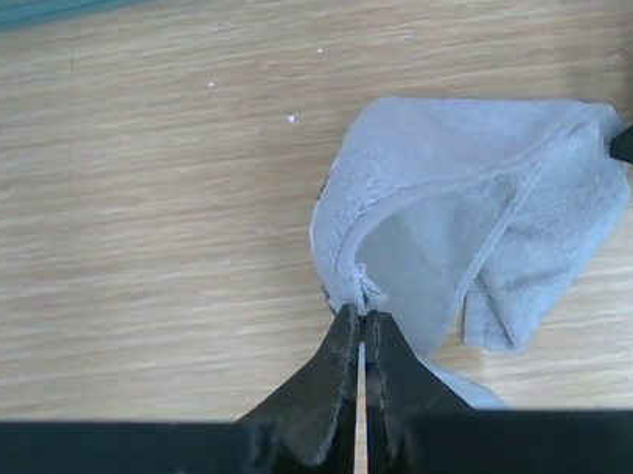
larger camera distance the spot at pixel (78, 296) or the spot at pixel (263, 457)	The spot at pixel (78, 296).
measured depth of the spot at pixel (160, 393)	455 mm.
the spot at pixel (98, 390) depth from viewpoint	462 mm.
the spot at pixel (358, 13) depth (from camera)	437 mm.
the spot at pixel (299, 288) camera range	442 mm.
the spot at pixel (153, 184) depth (from camera)	457 mm.
the spot at pixel (160, 393) → the spot at pixel (78, 296) length	94 mm.
